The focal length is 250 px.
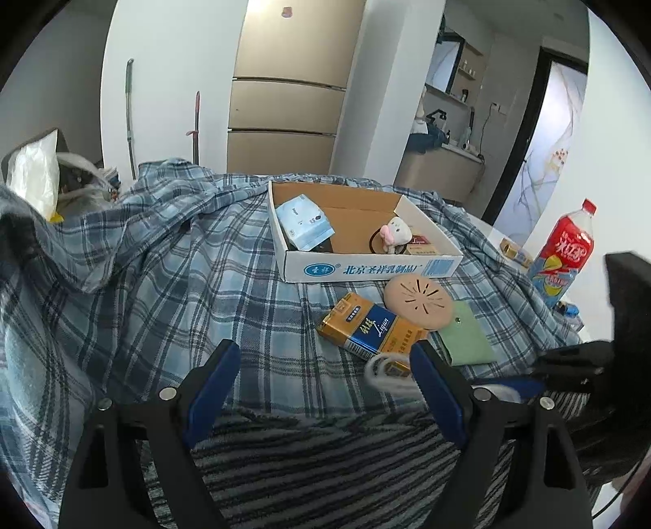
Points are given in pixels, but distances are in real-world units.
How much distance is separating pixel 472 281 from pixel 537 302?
119mm

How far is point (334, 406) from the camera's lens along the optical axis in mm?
167

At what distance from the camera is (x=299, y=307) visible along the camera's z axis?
236mm

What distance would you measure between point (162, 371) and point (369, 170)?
4.836 feet

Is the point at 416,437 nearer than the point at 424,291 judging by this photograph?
Yes

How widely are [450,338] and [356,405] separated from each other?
12.7cm

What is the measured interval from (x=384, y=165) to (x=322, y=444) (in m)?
1.525

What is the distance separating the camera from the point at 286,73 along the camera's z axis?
2.679 feet

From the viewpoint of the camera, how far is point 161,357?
16.2cm

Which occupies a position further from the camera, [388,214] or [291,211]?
[388,214]

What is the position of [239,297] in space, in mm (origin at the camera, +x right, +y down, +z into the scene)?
(-82, 22, 227)

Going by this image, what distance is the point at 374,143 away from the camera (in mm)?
1273

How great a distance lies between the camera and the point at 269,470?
97 mm

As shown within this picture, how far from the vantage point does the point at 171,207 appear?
0.288 meters

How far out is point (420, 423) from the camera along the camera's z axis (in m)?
0.145

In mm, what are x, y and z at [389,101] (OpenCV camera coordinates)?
(350, -951, 1100)

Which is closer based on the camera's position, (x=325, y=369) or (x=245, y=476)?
(x=245, y=476)
